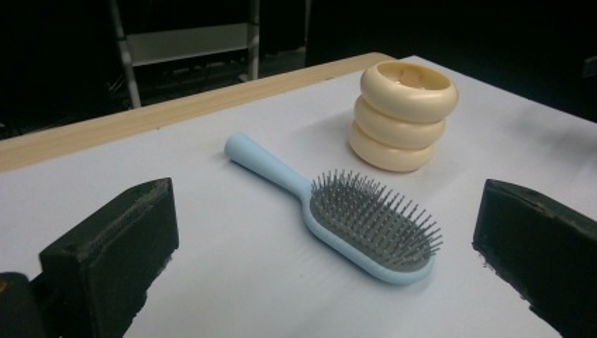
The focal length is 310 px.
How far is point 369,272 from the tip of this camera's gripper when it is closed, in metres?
0.150

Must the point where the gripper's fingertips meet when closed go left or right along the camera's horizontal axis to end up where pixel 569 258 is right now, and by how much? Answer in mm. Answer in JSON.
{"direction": "right", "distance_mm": 49}

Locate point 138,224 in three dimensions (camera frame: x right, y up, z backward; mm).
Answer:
(-36, -12, -68)

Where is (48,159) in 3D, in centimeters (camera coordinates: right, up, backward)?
(-24.9, 0.9, -30.2)

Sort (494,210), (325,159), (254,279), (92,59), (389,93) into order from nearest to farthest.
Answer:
(494,210), (254,279), (389,93), (325,159), (92,59)

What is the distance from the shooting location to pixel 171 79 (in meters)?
1.943

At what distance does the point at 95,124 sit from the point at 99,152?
10.0 centimetres

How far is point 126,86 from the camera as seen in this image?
1.603 m

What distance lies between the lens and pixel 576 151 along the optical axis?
1.448 ft

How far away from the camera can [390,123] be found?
1.032ft

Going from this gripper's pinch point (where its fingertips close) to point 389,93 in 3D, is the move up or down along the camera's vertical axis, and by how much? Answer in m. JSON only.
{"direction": "up", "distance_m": 0.082}

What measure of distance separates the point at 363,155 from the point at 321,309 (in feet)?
0.606

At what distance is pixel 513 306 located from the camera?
0.239 m

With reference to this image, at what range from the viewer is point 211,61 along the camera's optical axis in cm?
215.8

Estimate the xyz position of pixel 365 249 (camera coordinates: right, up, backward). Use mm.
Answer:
(52, -63, -239)

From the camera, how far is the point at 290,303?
0.220 m

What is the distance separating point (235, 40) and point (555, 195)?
1833 millimetres

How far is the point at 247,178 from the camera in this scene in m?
0.317

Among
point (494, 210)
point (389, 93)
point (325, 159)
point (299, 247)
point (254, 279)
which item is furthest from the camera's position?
point (325, 159)

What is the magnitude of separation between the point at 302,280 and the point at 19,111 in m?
1.656

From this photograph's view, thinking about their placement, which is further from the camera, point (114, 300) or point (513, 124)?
point (513, 124)

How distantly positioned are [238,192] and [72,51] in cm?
127.7

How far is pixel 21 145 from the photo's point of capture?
0.345 metres

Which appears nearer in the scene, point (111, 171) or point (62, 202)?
point (62, 202)

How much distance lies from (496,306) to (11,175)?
434 mm

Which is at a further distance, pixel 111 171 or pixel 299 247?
pixel 111 171

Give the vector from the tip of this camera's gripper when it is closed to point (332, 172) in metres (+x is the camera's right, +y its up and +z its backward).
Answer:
(0.029, 0.004, -0.226)
